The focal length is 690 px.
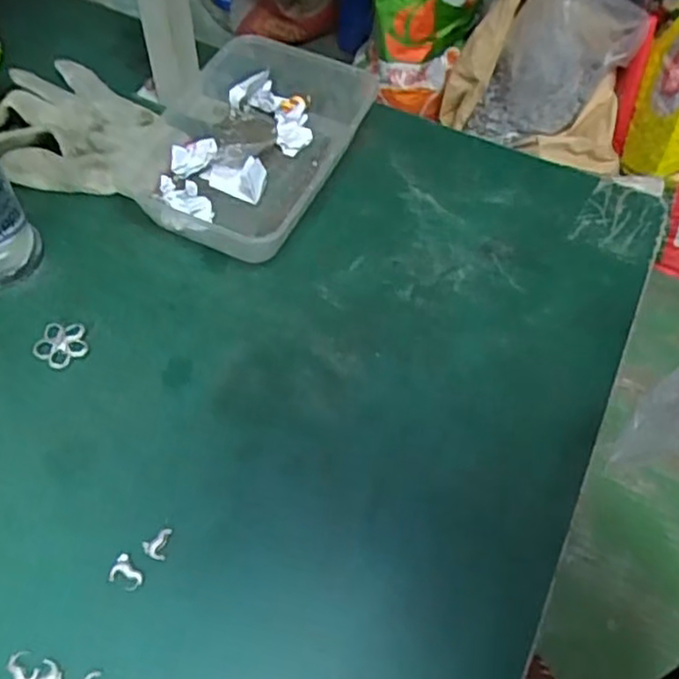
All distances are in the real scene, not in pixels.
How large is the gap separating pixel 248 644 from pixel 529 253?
362 mm

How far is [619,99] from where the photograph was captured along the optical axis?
3.984 feet

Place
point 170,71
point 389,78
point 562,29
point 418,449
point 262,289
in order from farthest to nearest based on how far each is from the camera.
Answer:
point 389,78, point 562,29, point 170,71, point 262,289, point 418,449

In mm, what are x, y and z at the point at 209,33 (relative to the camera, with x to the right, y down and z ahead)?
(-178, -418, 939)

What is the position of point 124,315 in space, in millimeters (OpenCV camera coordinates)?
(-165, -19, 526)

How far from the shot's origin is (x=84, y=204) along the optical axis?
1.921ft

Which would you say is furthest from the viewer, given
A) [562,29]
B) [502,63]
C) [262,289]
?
[502,63]

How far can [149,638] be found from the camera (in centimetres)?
40.1

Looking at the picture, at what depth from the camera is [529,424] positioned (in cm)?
48.7

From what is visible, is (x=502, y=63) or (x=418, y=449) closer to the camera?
(x=418, y=449)

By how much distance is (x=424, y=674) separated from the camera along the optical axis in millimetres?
400

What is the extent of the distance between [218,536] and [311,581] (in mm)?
66

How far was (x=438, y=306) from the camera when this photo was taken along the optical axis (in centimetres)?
53.7

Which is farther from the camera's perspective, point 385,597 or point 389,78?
point 389,78

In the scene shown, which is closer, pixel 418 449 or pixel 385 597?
pixel 385 597

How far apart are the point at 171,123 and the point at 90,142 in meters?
0.074

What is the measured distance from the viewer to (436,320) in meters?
0.530

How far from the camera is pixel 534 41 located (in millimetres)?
1171

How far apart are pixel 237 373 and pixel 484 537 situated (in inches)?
8.06

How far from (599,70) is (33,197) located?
3.257 ft

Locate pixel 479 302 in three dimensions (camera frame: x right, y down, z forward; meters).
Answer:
(0.110, -0.029, 0.538)

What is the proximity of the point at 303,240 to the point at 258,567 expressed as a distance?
0.270m

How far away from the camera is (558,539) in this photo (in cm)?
44.2
